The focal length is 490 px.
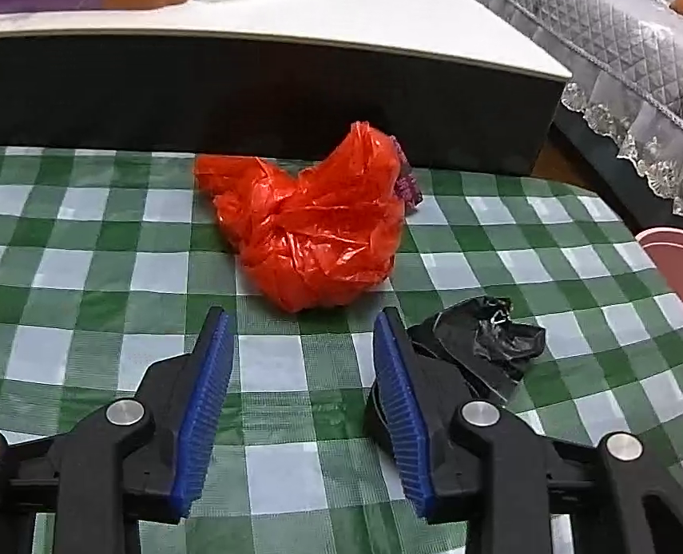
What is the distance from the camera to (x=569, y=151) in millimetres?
1141

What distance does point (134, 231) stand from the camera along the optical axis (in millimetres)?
278

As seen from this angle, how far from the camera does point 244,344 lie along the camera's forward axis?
0.785 feet

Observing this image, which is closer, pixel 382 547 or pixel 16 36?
pixel 382 547

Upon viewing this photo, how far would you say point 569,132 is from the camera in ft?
3.485

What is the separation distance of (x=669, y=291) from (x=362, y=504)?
281mm

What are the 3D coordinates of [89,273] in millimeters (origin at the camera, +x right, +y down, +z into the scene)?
(-138, 2, 247)

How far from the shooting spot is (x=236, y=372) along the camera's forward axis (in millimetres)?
228

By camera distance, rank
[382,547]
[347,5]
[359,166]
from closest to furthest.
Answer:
[382,547], [359,166], [347,5]

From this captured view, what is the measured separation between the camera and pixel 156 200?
30.0 centimetres

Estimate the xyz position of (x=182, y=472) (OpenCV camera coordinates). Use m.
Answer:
(-0.025, 0.032, 0.072)

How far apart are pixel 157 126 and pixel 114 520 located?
303 millimetres

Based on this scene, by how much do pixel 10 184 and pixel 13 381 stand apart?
16.1cm

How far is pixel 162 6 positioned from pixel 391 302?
0.819 feet

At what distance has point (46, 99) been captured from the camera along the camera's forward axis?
279 mm

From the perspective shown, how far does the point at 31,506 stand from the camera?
64mm

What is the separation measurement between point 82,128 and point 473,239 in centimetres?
28.5

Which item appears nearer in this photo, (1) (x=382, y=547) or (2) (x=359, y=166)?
(1) (x=382, y=547)

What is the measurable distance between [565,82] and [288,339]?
0.914 feet

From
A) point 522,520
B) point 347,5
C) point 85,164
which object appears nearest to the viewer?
point 522,520

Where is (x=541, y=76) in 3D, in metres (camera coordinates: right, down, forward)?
(0.152, -0.143, 0.323)

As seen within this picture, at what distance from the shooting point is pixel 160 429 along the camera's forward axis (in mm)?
79

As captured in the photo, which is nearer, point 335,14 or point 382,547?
point 382,547
